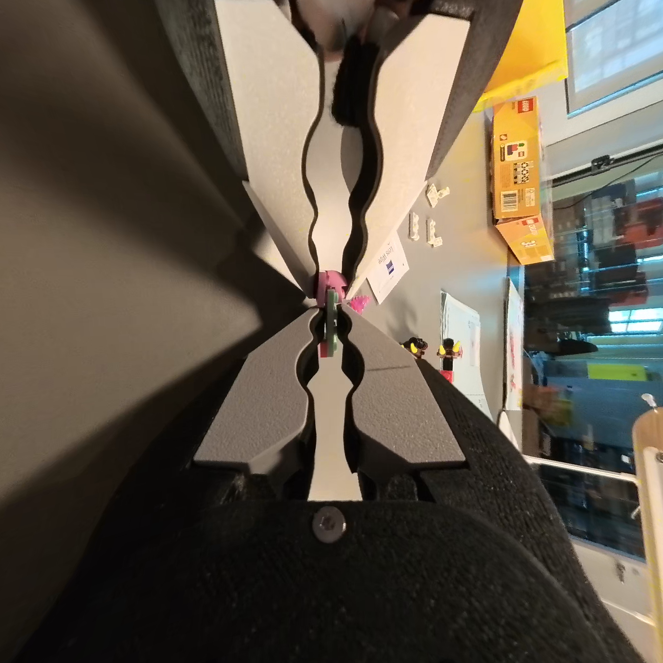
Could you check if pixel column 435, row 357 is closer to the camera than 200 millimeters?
No.
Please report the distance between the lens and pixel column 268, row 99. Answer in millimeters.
80
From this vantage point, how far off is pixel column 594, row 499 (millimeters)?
3128
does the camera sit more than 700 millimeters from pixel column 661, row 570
No.
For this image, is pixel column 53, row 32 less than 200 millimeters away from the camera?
Yes.
